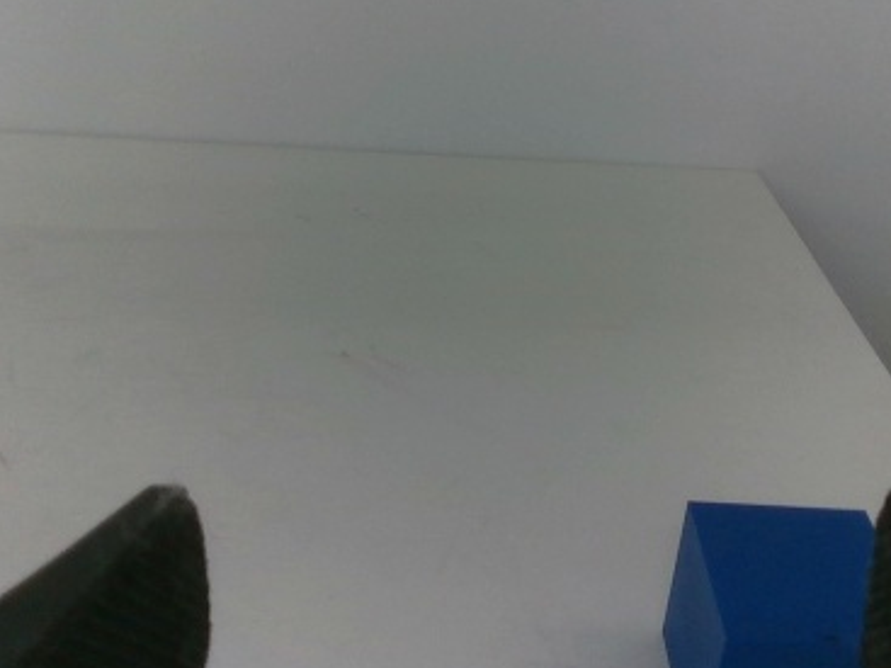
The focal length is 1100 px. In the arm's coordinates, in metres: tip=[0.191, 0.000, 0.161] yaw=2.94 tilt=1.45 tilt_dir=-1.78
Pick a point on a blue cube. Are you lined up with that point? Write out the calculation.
Blue cube: at (763, 596)
Spot straight below the gripper: below the picture
Error right in the picture ≈ 0.071 m
Error up in the picture ≈ 0.111 m
Picture right, in the arm's axes = (cos(yaw), sin(yaw)) = (cos(2.94), sin(2.94)) = (-0.980, 0.200)
Picture up, in the arm's axes = (-sin(yaw), cos(yaw)) = (-0.200, -0.980)
Move = error right × picture right + error up × picture up = 0.071 × (-0.980, 0.200) + 0.111 × (-0.200, -0.980) = (-0.092, -0.095) m
Target = tip + move = (0.191, 0.000) + (-0.092, -0.095) = (0.099, -0.095) m
Distance to move = √((-0.092)² + (-0.095)²) = 0.132 m
Lined up (within 0.02 m)? 0.132 ≥ 0.02, so no
